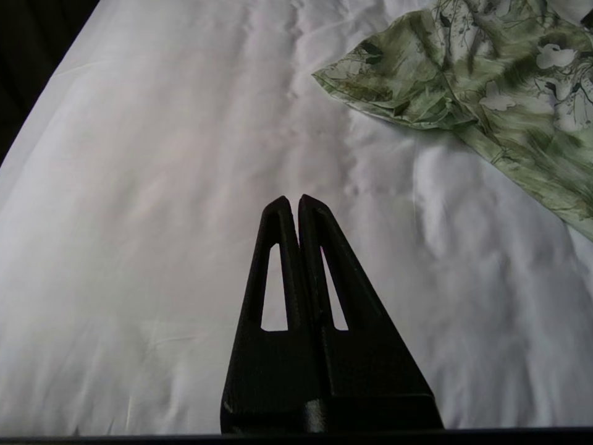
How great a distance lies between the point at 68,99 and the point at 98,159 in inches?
3.94

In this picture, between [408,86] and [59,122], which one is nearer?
[59,122]

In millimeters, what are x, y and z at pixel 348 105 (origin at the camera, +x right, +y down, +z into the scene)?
(55, -125, 440)

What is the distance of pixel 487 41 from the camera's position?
0.521m

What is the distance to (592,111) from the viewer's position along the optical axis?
0.418 m

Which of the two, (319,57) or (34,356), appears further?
(319,57)

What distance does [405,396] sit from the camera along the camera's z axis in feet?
0.231

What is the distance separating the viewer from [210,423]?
9.95 inches

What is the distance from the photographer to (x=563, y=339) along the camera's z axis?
31.3 cm

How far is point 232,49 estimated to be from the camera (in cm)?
48.1

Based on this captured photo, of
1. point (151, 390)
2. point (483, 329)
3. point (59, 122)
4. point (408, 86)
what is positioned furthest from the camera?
point (408, 86)

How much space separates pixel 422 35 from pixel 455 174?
223mm

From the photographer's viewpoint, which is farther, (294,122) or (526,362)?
(294,122)

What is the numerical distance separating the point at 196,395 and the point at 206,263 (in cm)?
9.9

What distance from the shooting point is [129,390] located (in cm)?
26.1

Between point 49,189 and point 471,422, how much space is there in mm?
383

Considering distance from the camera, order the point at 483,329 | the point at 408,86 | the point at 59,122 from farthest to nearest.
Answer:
1. the point at 408,86
2. the point at 59,122
3. the point at 483,329

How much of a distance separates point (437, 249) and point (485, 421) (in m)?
0.131

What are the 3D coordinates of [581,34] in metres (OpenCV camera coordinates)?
(0.343, -0.227, 0.521)

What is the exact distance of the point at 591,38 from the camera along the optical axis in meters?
0.510

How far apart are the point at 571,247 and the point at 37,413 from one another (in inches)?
16.81

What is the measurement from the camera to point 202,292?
0.304m

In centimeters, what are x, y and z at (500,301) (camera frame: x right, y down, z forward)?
(15.7, 6.2, 32.5)
